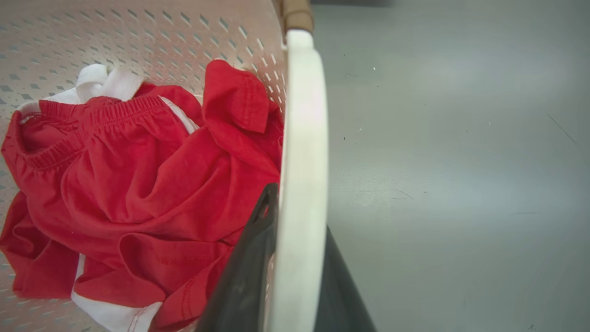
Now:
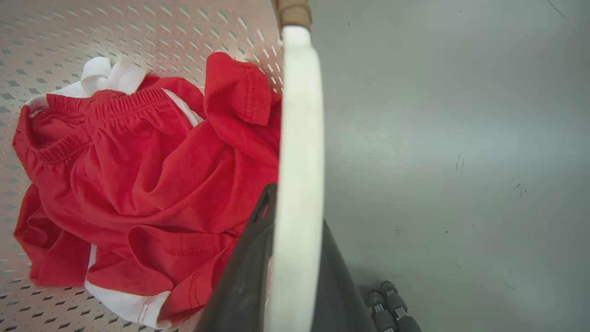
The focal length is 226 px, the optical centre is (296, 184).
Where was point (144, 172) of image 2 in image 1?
moved
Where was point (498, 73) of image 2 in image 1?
[530, 312]
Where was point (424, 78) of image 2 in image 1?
[416, 312]
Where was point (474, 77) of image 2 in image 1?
[496, 317]
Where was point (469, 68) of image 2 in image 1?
[486, 301]
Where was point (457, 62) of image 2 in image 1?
[468, 292]
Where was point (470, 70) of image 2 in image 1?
[488, 305]
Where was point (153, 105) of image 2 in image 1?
moved
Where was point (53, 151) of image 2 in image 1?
moved
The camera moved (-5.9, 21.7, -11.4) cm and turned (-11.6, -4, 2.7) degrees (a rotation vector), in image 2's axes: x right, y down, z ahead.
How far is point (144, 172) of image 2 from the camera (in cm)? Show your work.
Same point in image 1: it moved, so can't triangulate
Depth by eye ≈ 15.9 cm
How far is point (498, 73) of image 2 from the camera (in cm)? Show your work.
Same point in image 1: (530, 312)
Lens distortion: too large to triangulate
Depth by eye ≈ 30.0 cm
